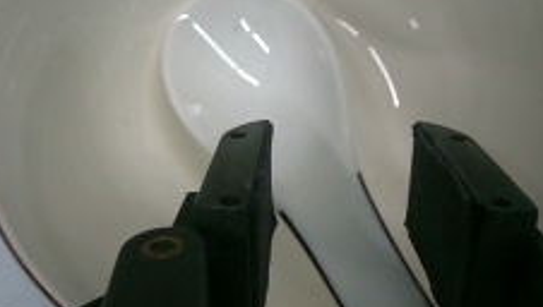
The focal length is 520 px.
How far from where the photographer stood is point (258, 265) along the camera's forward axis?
79 millimetres

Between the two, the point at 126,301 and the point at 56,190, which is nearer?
the point at 126,301

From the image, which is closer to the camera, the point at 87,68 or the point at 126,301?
the point at 126,301

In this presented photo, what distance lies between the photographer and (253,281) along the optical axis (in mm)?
78

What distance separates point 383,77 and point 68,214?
10.1cm

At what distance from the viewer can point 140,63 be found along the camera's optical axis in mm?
162

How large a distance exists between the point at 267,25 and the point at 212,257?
0.10 meters

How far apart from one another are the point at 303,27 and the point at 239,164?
0.09 meters

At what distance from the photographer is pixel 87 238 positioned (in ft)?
0.47

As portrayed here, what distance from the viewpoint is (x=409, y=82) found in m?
0.16

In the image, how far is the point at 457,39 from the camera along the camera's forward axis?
15.9 cm

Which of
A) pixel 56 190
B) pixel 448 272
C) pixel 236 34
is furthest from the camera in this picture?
pixel 236 34

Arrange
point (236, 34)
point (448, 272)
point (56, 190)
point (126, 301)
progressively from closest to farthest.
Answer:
point (126, 301) < point (448, 272) < point (56, 190) < point (236, 34)

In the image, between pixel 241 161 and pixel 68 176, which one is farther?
pixel 68 176

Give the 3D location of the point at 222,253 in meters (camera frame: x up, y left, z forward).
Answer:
(-0.014, 0.007, 0.075)

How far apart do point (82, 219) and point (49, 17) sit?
55 mm

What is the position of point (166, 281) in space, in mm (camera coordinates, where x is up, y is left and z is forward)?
(-15, 12, 64)

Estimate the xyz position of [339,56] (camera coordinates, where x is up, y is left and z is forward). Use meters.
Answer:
(0.031, -0.022, 0.163)

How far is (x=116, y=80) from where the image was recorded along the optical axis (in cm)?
15.9

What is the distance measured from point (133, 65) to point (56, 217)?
1.99 inches

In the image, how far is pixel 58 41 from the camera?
0.467ft

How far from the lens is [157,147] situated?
164 mm

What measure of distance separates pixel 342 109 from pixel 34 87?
8.8 centimetres
